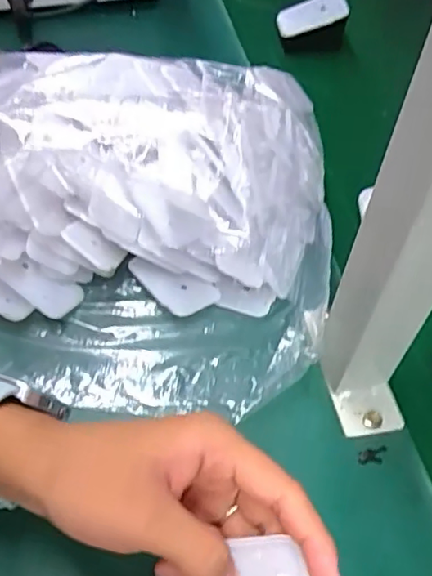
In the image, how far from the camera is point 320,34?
614 mm

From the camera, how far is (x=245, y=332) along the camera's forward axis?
412 millimetres

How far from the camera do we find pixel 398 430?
37.0 centimetres

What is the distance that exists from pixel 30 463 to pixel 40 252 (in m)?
0.192

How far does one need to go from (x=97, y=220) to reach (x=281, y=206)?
0.133 metres

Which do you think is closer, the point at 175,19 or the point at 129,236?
the point at 129,236

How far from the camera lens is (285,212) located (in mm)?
433

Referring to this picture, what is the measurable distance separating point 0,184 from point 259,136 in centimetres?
18.3

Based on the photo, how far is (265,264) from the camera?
0.424m

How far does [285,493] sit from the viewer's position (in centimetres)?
24.2

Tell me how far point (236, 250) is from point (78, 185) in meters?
0.118

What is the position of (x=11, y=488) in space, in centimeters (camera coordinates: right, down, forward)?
(-9.6, 9.5, 26.1)

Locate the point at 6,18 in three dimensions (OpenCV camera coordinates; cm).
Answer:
(-23.2, -29.7, 65.3)

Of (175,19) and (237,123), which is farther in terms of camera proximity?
(175,19)

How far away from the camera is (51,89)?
418 mm

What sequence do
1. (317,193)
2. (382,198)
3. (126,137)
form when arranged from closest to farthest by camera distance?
(382,198) < (126,137) < (317,193)

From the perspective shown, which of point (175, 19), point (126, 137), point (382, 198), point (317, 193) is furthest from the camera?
point (175, 19)

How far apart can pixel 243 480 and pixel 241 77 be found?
31.5 cm

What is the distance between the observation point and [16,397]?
0.281m

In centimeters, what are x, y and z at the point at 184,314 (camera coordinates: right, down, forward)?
(-2.3, 2.0, 41.0)

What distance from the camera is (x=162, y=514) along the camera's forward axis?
0.714ft

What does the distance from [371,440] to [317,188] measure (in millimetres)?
189

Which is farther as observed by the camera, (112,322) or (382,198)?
(112,322)
